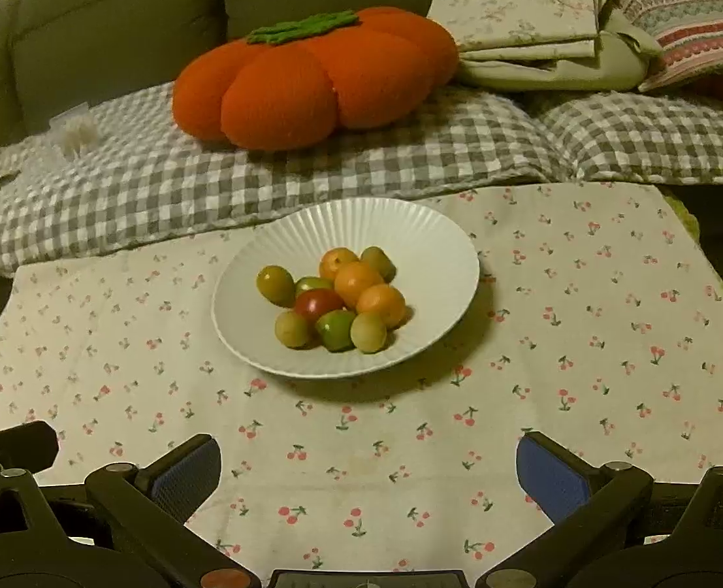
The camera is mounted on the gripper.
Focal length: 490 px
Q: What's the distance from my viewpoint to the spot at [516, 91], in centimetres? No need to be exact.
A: Maybe 62 cm.
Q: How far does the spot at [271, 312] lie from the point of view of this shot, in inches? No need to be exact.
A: About 15 in.
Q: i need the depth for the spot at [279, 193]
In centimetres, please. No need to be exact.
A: Around 51 cm.
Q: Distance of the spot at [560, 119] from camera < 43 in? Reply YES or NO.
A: YES
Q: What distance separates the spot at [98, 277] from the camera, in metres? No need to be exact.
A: Roughly 0.51 m from the viewpoint.
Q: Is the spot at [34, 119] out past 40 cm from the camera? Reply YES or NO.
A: YES
